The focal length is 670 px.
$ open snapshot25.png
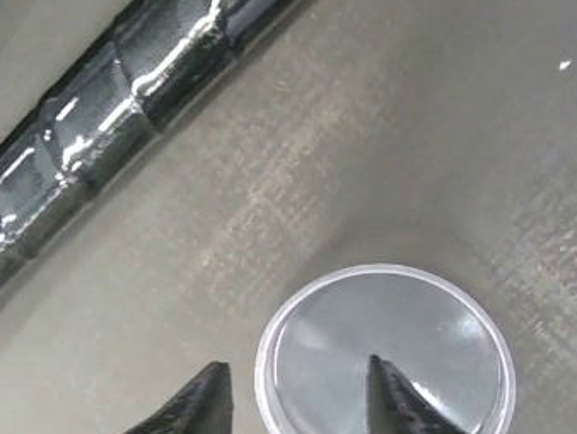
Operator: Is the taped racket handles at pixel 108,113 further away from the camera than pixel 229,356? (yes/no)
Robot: No.
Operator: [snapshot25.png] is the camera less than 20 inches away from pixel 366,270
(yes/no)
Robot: Yes.
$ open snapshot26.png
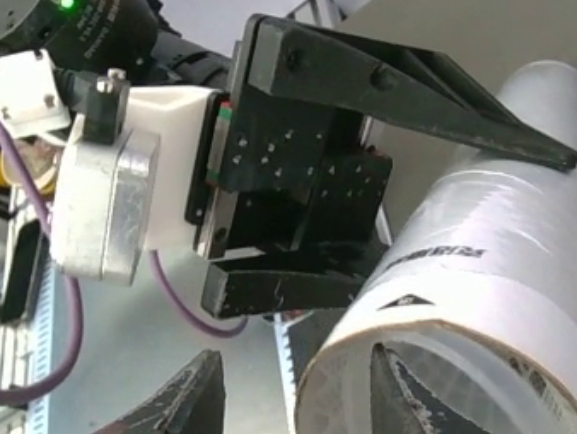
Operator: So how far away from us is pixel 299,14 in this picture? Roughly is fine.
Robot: Approximately 30 inches.
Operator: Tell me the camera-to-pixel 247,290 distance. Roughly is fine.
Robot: Approximately 10 inches.
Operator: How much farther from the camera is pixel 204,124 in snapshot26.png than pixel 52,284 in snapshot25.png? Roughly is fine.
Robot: 2 inches.
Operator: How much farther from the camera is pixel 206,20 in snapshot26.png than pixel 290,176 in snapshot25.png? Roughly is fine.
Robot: 23 inches.
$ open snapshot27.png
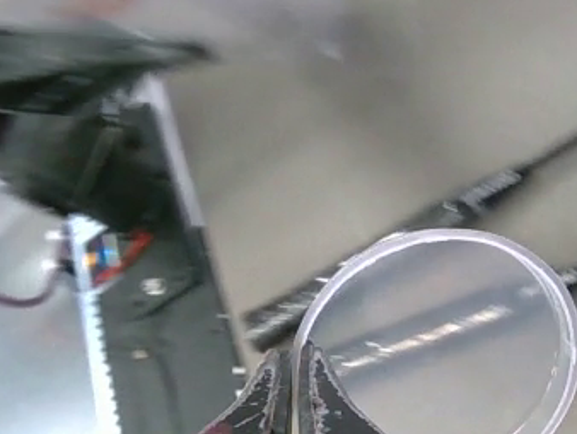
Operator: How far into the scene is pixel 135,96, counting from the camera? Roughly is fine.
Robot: Approximately 25 inches.
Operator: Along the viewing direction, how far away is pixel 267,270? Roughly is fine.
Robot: Approximately 19 inches.
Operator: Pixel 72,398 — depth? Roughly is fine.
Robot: Approximately 21 inches.
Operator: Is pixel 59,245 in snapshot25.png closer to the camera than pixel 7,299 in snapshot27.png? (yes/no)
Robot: Yes.
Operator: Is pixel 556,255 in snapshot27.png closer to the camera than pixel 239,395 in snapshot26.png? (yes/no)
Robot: Yes.
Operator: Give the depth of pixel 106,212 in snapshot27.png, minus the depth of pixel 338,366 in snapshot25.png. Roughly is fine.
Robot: 13 inches.
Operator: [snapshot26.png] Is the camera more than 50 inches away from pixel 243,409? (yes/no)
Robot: No.
